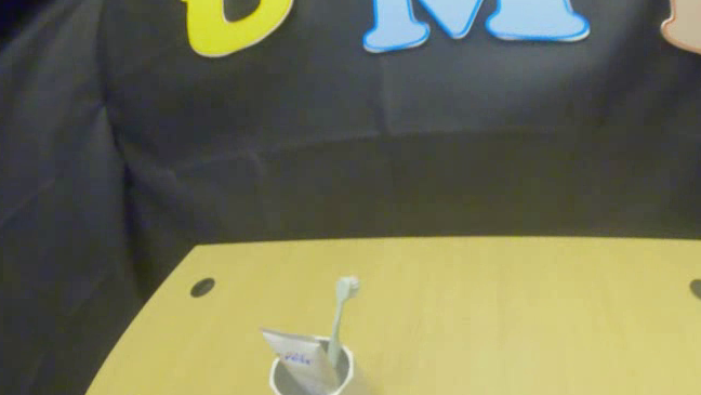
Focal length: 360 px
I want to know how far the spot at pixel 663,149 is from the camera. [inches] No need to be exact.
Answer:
about 16 in
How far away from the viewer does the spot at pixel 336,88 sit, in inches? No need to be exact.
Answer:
about 24 in
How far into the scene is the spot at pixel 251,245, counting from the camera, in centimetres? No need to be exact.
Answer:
about 68 cm
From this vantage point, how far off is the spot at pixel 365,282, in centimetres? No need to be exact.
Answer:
about 49 cm
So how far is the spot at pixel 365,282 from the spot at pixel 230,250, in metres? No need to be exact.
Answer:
about 0.33 m
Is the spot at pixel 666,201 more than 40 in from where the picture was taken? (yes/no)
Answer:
no
